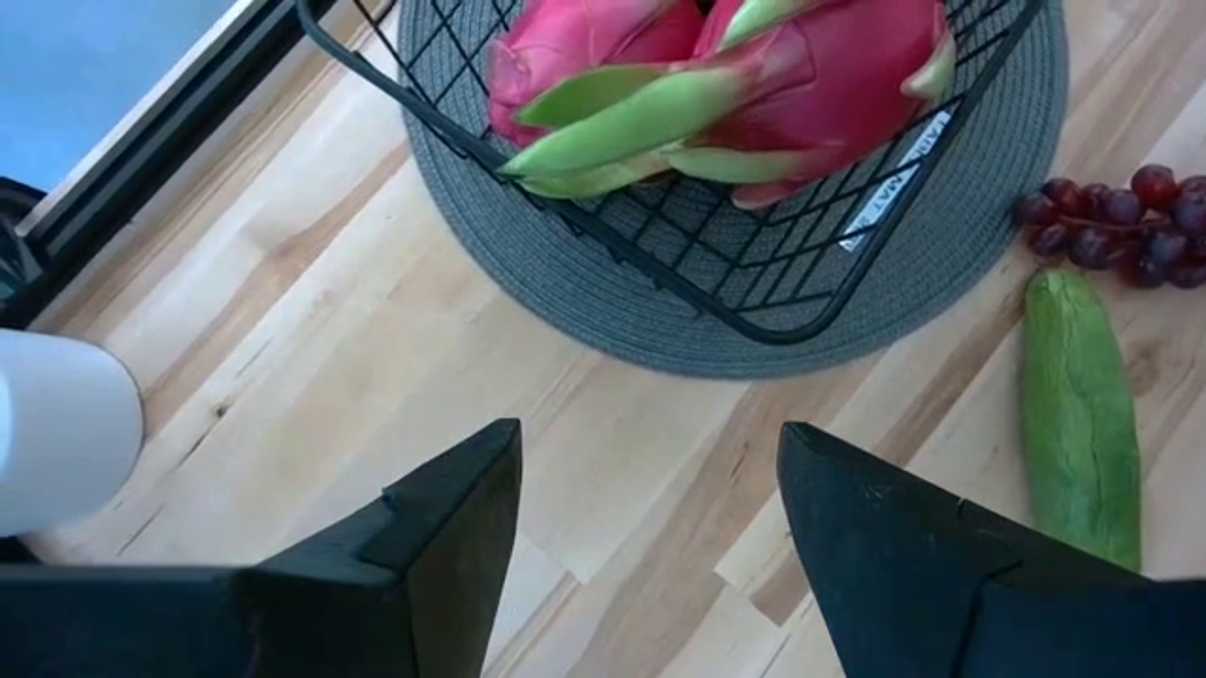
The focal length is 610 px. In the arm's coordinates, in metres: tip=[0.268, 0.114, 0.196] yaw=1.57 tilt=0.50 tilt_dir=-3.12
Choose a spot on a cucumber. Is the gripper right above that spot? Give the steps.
Cucumber: at (1078, 403)
Where the gripper would land: (633, 442)
Gap right in the picture ≈ 0.208 m
Gap up in the picture ≈ 0.017 m
Picture right, in the arm's axes = (cos(yaw), sin(yaw)) = (cos(1.57), sin(1.57)) = (0.001, 1.000)
Picture up, in the arm's axes = (-sin(yaw), cos(yaw)) = (-1.000, 0.001)
Move = gap right × picture right + gap up × picture up = 0.208 × (0.001, 1.000) + 0.017 × (-1.000, 0.001) = (-0.017, 0.208) m
Target = tip + move = (0.268, 0.114) + (-0.017, 0.208) = (0.251, 0.322) m
Length of the move = √((-0.017)² + 0.208²) = 0.209 m
Lined up (within 0.02 m)? 0.209 ≥ 0.02, so no
